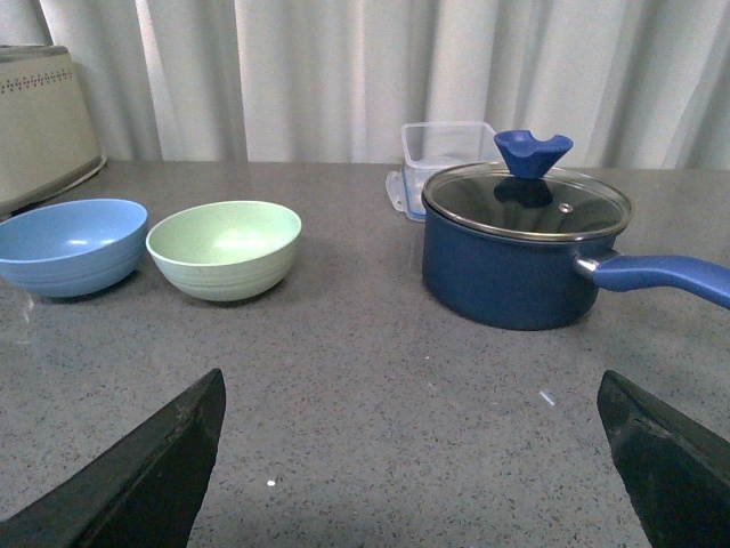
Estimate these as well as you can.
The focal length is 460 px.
Q: If the gripper moves 40 centimeters straight forward, do its fingertips undershoot the position level with the pot at (520, 256)? (Y/N)
A: N
Q: Horizontally in the photo, is the path from the pot at (520, 256) to the green bowl at (224, 250) to the right or to the left?
A: left
Q: If the gripper moves 20 centimeters forward, will its fingertips overshoot the green bowl at (224, 250)? (Y/N)
A: N
